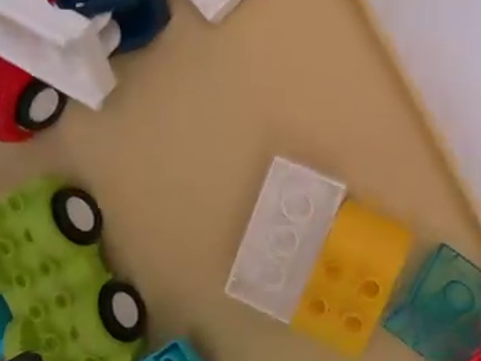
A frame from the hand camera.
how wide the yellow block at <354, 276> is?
Best guess: 0.032 m.
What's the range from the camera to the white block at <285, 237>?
Its depth is about 0.225 m.
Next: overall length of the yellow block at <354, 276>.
0.057 m or so.
